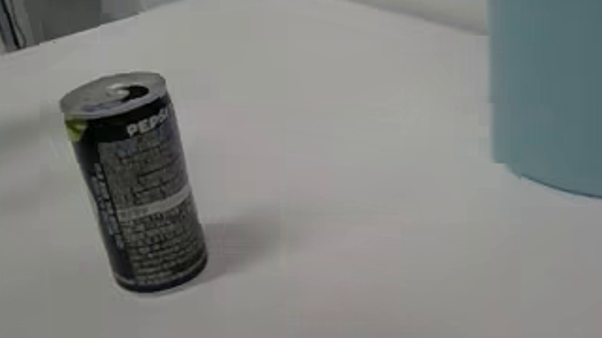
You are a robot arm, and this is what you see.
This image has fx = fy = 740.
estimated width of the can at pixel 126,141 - 4.8 centimetres
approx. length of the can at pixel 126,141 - 11.1 centimetres
